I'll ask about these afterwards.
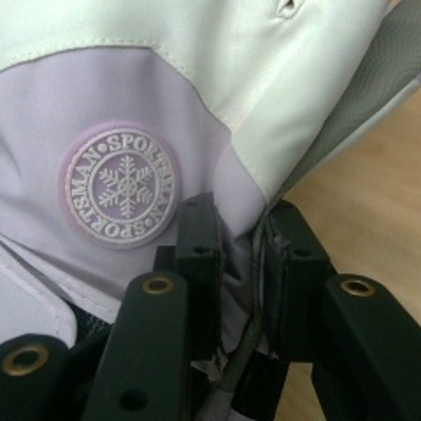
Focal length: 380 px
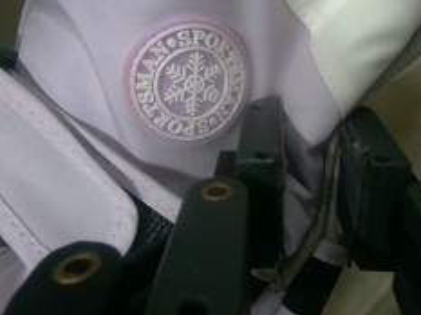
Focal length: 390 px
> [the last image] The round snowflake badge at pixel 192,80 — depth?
8.5 cm
